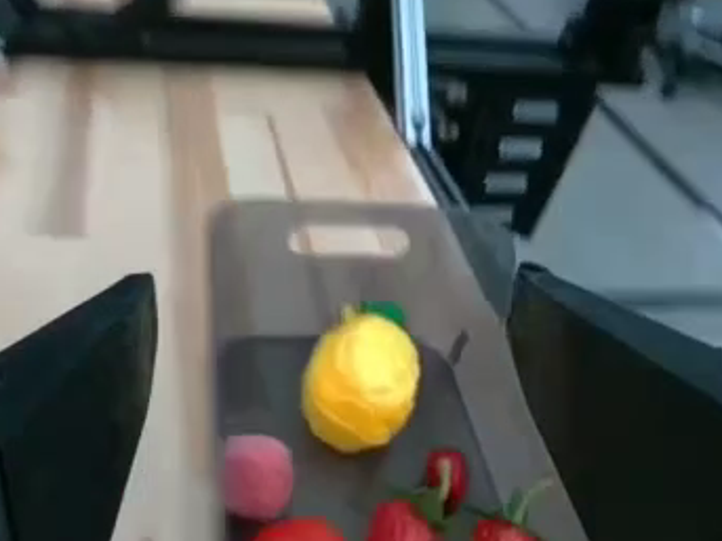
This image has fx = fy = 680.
- sideways + vertical offset from gripper axis to the red strawberry at (449, 468)
No need to be exact.
- right 6 cm and down 15 cm
- If the hand keeps moving straight where it points, how far until the fingertips are level with the red strawberry at (449, 468)? No need to be exact.
- 12 cm
